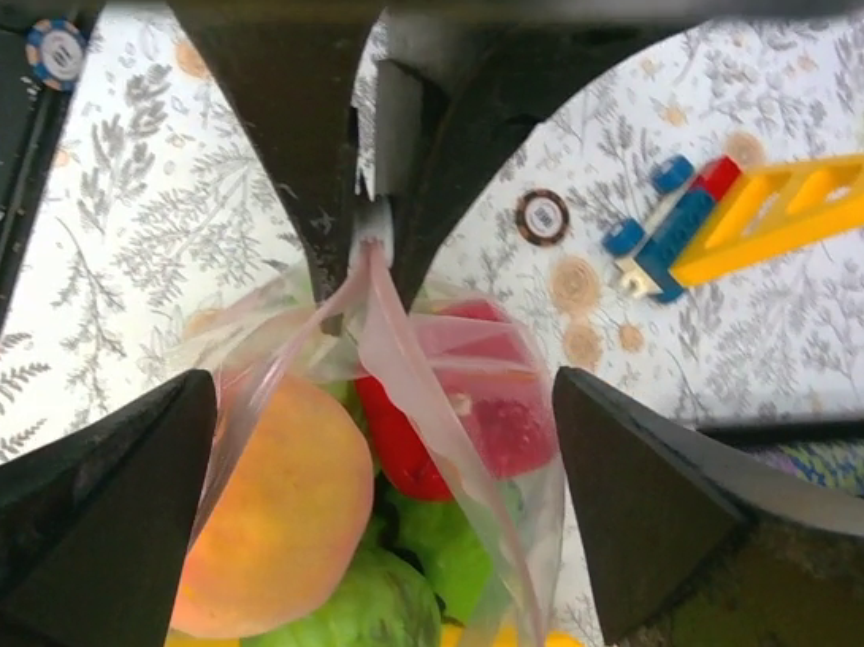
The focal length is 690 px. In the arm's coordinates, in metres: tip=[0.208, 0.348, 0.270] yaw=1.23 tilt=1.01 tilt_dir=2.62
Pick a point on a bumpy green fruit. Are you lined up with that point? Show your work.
Bumpy green fruit: pixel (376, 624)
Going straight down, the gripper lands at: (381, 371)
Gap right in the image ~ 0.020 m
Gap up in the image ~ -0.084 m
Image right, in the arm's axes = (cos(yaw), sin(yaw)) = (cos(1.23), sin(1.23)) = (0.334, 0.942)
Image up, in the arm's axes = (-sin(yaw), cos(yaw)) = (-0.942, 0.334)
Move = gap right * image right + gap up * image up = 0.020 * (0.334, 0.942) + (-0.084) * (-0.942, 0.334) = (0.086, -0.009) m
New position = tip + move = (0.208, 0.348) + (0.086, -0.009) = (0.294, 0.339) m
Length of the move = sqrt(0.086**2 + (-0.009)**2) = 0.086 m
Lined up (within 0.02 m)? 0.086 >= 0.02, so no
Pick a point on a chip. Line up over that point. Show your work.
Chip: pixel (54, 45)
Going straight down, the gripper lands at: (381, 371)
Gap right in the image ~ -0.125 m
Gap up in the image ~ 0.187 m
Image right, in the arm's axes = (cos(yaw), sin(yaw)) = (cos(1.23), sin(1.23)) = (0.334, 0.942)
Image up, in the arm's axes = (-sin(yaw), cos(yaw)) = (-0.942, 0.334)
Move = gap right * image right + gap up * image up = -0.125 * (0.334, 0.942) + 0.187 * (-0.942, 0.334) = (-0.218, -0.055) m
New position = tip + move = (0.208, 0.348) + (-0.218, -0.055) = (-0.010, 0.293) m
Length of the move = sqrt((-0.218)**2 + (-0.055)**2) = 0.225 m
Lined up before the move (within 0.02 m)? 0.225 >= 0.02, so no
